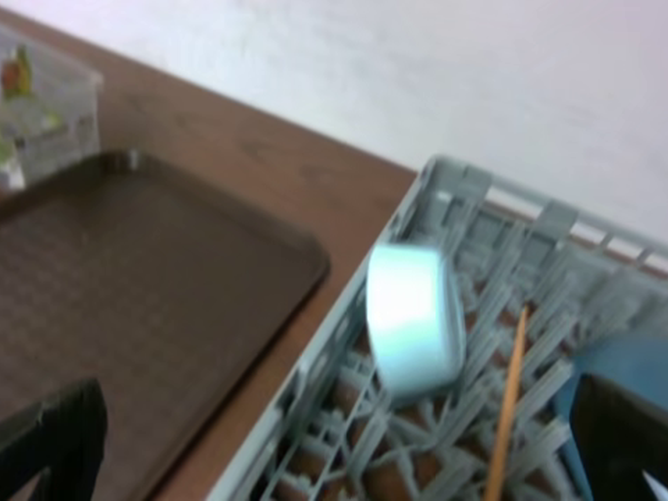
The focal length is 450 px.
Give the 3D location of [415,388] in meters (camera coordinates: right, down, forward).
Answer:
(0.057, 0.096, 0.313)

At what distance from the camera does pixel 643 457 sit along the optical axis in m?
0.07

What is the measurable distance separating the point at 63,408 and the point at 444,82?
1.876 feet

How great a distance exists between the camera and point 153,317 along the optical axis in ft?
1.28

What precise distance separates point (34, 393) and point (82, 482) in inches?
11.74

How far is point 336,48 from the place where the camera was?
0.59m

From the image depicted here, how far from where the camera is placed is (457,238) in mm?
512

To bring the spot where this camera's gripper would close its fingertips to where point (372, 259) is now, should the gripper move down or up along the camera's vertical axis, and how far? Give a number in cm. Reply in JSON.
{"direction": "up", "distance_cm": 2.8}

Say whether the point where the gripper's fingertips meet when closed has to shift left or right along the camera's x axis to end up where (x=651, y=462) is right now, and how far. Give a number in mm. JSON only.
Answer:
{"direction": "right", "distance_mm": 49}

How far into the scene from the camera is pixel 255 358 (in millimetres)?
380

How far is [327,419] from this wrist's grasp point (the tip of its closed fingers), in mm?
258

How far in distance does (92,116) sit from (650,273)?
652 millimetres

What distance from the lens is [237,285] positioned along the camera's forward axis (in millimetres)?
433

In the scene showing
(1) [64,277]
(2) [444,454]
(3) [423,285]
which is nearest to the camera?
(3) [423,285]

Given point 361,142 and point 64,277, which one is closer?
point 64,277

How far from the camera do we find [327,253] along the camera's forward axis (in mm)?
491

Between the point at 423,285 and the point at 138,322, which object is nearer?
the point at 423,285

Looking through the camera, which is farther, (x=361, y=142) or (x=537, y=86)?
(x=361, y=142)

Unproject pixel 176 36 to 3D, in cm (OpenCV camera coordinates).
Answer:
(-24.0, -32.5, 68.5)

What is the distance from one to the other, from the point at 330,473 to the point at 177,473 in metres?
0.10

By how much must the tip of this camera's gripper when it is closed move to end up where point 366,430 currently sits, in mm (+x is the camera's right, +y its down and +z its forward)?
(22, 94, 225)

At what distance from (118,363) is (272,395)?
122mm

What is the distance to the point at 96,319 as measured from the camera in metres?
0.38

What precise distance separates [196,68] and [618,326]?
0.67 metres

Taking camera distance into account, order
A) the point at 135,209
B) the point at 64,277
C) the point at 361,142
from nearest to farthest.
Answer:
the point at 64,277 < the point at 135,209 < the point at 361,142

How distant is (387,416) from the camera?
34.3cm

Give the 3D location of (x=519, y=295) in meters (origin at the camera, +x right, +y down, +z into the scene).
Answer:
(0.203, 0.049, 0.489)
